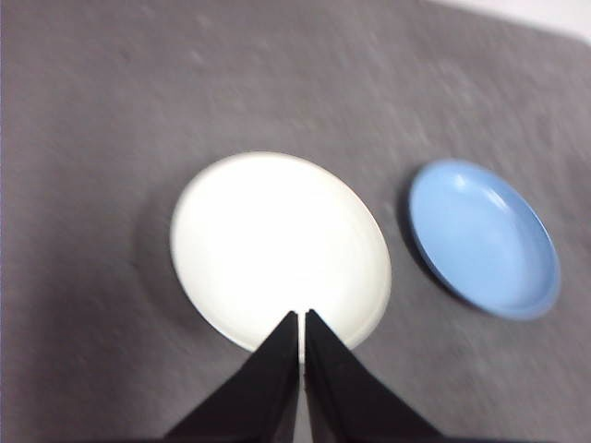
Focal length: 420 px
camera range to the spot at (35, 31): 415 millimetres
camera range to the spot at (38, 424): 264 millimetres
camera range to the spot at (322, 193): 433 millimetres
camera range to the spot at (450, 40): 739 millimetres
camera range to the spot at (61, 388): 278 millimetres
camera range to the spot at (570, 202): 622 millimetres
